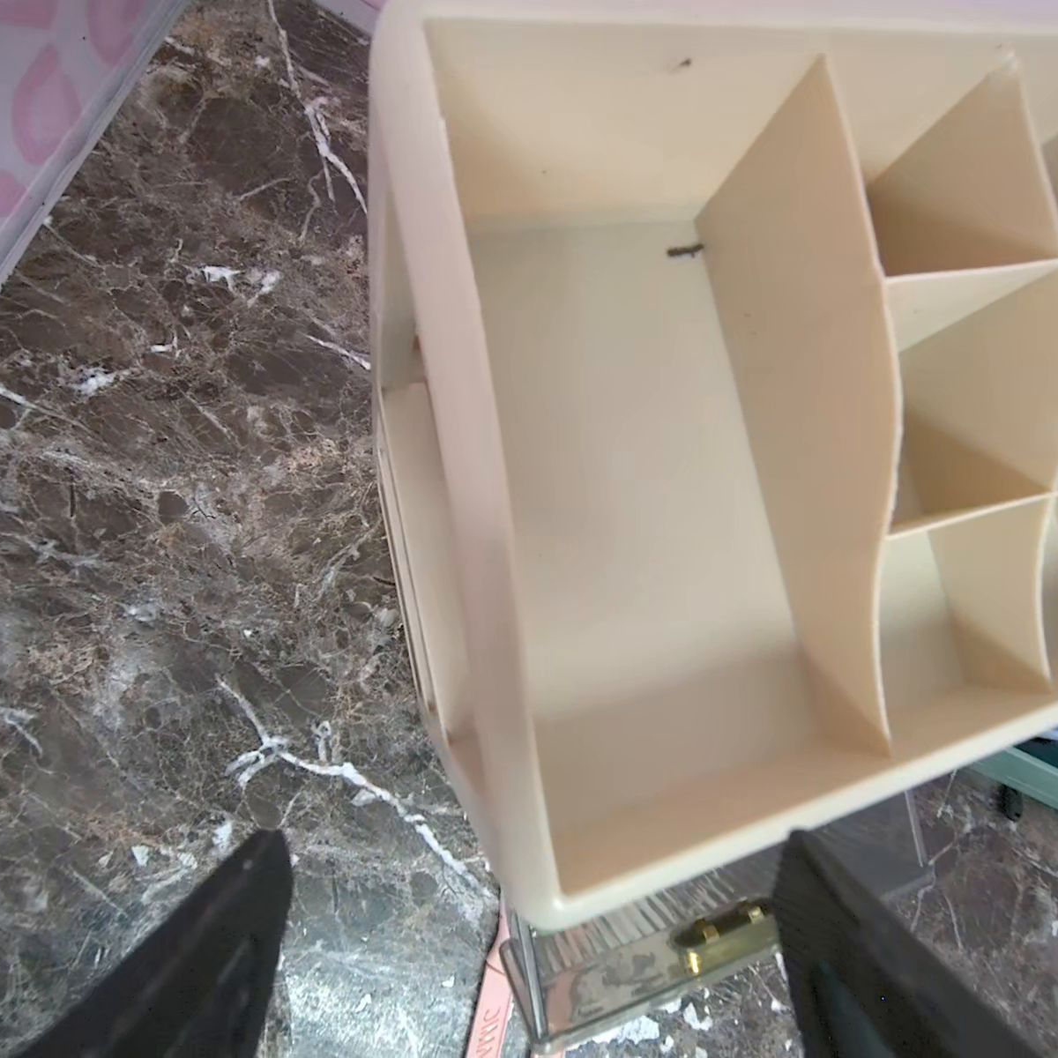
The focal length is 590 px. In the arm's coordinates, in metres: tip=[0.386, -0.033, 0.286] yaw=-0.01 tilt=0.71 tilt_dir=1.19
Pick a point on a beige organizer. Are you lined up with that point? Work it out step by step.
Beige organizer: pixel (793, 487)
Where the gripper would land if lowered vertically: (508, 836)
Offset right in the image ≈ 0.076 m
Offset up in the image ≈ 0.069 m
Image right, in the arm's axes = (cos(yaw), sin(yaw)) = (cos(-0.01), sin(-0.01)) = (1.000, -0.010)
Image up, in the arm's axes = (-sin(yaw), cos(yaw)) = (0.010, 1.000)
Move = offset right × image right + offset up × image up = 0.076 × (1.000, -0.010) + 0.069 × (0.010, 1.000) = (0.077, 0.068) m
New position = tip + move = (0.386, -0.033) + (0.077, 0.068) = (0.463, 0.035) m
Length of the move = √(0.077² + 0.068²) = 0.103 m
Lined up (within 0.02 m)? 0.103 ≥ 0.02, so no
